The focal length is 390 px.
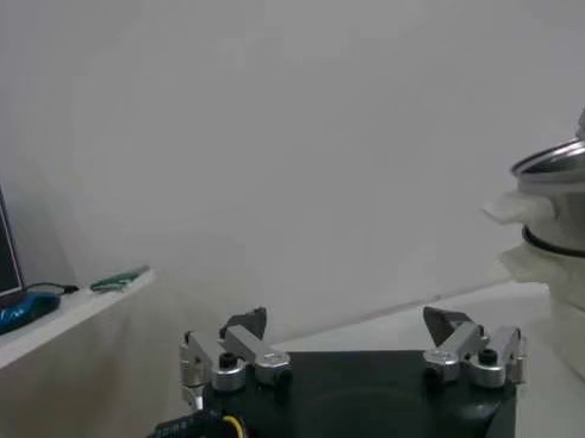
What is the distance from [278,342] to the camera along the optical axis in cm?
75.6

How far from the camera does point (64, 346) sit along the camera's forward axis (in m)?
0.859

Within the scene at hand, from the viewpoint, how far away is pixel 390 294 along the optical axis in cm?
69.7

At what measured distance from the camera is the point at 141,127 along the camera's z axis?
29.36 inches

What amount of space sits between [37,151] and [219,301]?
1.507 feet

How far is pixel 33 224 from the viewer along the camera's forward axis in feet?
2.713

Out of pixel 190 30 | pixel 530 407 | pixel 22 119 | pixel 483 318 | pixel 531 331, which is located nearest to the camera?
pixel 530 407

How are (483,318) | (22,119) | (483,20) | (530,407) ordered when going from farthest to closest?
(22,119), (483,20), (483,318), (530,407)

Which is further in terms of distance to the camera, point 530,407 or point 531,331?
point 531,331

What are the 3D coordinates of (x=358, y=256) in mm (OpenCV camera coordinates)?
(119, 67, 698)

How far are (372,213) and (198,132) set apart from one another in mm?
345

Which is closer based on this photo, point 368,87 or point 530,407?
point 530,407

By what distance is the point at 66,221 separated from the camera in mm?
810

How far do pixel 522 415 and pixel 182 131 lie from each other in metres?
0.661

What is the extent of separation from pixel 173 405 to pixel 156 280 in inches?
10.57

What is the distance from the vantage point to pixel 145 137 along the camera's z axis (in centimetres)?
74.7

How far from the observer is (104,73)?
2.444 ft

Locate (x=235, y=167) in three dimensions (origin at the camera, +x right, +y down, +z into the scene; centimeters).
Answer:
(-10.1, -9.3, 71.9)

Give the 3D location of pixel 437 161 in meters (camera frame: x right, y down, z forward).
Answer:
(0.247, -0.098, 0.645)

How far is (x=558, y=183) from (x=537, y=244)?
78mm

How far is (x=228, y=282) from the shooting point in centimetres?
75.7

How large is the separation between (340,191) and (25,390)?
817mm

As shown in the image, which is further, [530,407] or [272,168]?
[272,168]
